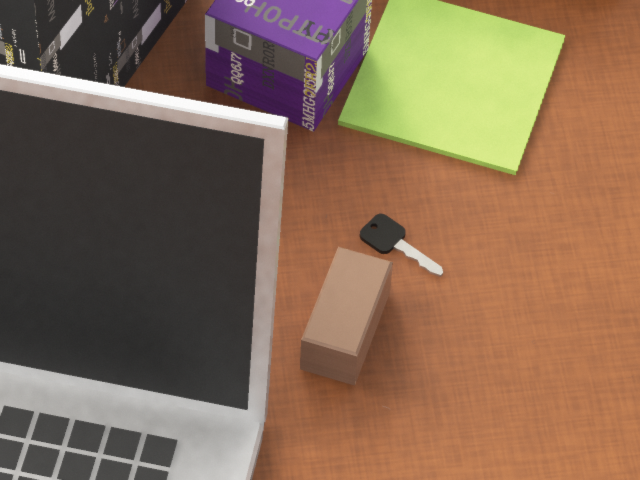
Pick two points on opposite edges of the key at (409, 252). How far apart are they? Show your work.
Physical size ≈ 5.2 cm
Opposite edges: (367, 223), (441, 275)
Size in pixels = √((441 − 367)² + (275 − 223)²) = 90 px
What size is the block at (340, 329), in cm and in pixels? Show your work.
Physical size ≈ 6.9 cm
Opposite edges: (323, 375), (368, 255)
Size in pixels = √((368 − 323)² + (375 − 255)²) = 128 px
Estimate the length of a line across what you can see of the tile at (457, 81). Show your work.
Physical size ≈ 10.5 cm
Opposite edges: (366, 55), (540, 105)
Size in pixels = √((540 − 366)² + (105 − 55)²) = 181 px
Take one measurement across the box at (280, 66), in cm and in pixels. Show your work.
Physical size ≈ 8.8 cm
Opposite edges: (206, 66), (356, 66)
Size in pixels = 356 − 206 = 150 px
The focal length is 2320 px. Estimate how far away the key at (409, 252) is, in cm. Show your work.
Distance = focal length × physical size ÷ size in pixels = 2320 × 5.2 ÷ 90 = 134.0 cm
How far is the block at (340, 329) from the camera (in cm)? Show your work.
Distance = focal length × physical size ÷ size in pixels = 2320 × 6.9 ÷ 128 = 125.1 cm
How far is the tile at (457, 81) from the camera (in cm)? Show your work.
Distance = focal length × physical size ÷ size in pixels = 2320 × 10.5 ÷ 181 = 134.6 cm
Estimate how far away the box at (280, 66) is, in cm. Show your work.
Distance = focal length × physical size ÷ size in pixels = 2320 × 8.8 ÷ 150 = 136.1 cm
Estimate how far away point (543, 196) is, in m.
1.30
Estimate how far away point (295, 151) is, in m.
1.31
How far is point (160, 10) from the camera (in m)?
1.34
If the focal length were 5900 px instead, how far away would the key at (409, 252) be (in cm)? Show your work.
Distance = focal length × physical size ÷ size in pixels = 5900 × 5.2 ÷ 90 = 340.9 cm
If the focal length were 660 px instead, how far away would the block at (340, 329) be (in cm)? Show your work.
Distance = focal length × physical size ÷ size in pixels = 660 × 6.9 ÷ 128 = 35.6 cm
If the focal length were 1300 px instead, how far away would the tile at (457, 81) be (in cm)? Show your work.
Distance = focal length × physical size ÷ size in pixels = 1300 × 10.5 ÷ 181 = 75.4 cm
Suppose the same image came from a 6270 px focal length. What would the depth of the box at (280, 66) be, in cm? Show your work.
Distance = focal length × physical size ÷ size in pixels = 6270 × 8.8 ÷ 150 = 367.8 cm
